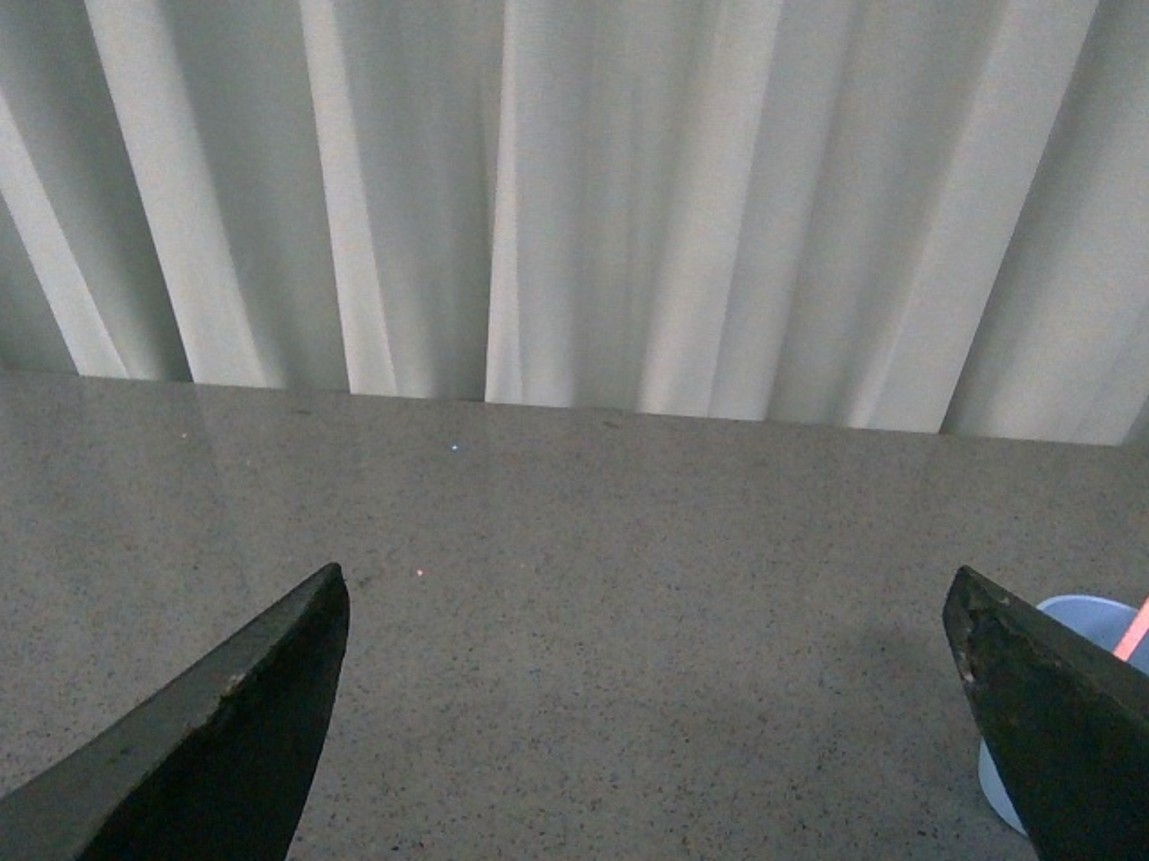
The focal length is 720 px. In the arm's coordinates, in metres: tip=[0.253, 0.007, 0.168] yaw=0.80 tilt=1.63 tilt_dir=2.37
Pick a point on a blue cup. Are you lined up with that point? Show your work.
Blue cup: at (1099, 619)
Where the gripper would land if lowered vertically: below the image
Offset right in the image ≈ 0.247 m
Offset up in the image ≈ 0.183 m
Image right, in the arm's axes = (cos(yaw), sin(yaw)) = (cos(0.80), sin(0.80)) = (0.697, 0.717)
Image up, in the arm's axes = (-sin(yaw), cos(yaw)) = (-0.717, 0.697)
Move = offset right · image right + offset up · image up = 0.247 · (0.697, 0.717) + 0.183 · (-0.717, 0.697) = (0.041, 0.305) m
Goal = tip + move = (0.253, 0.007) + (0.041, 0.305) = (0.294, 0.312) m
Distance to move = √(0.041² + 0.305²) = 0.308 m
Lined up (within 0.02 m)? 0.308 ≥ 0.02, so no
